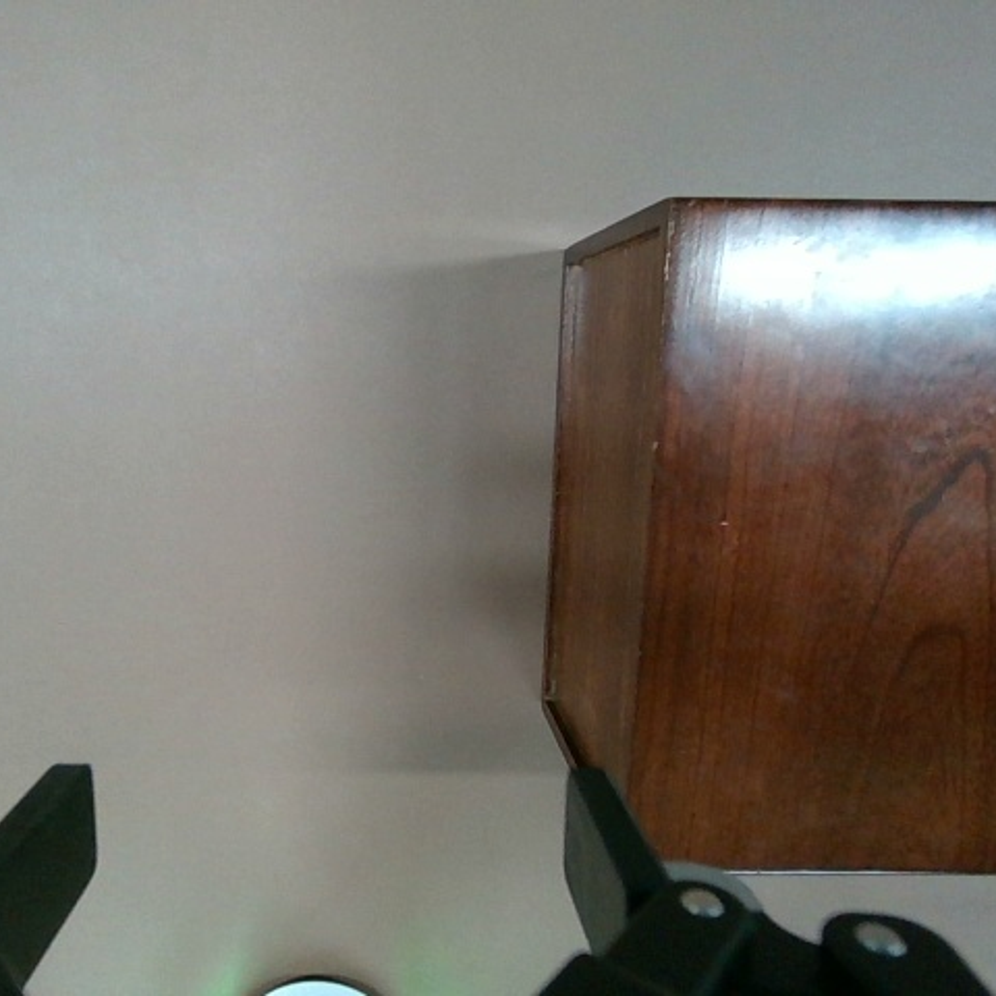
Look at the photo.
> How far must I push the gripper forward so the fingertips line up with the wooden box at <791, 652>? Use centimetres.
Approximately 23.8 centimetres
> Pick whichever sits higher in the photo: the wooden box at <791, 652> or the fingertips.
The wooden box at <791, 652>
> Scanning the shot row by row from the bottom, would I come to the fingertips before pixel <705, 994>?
No
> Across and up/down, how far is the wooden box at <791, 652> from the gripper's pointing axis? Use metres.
0.218 metres right, 0.032 metres down
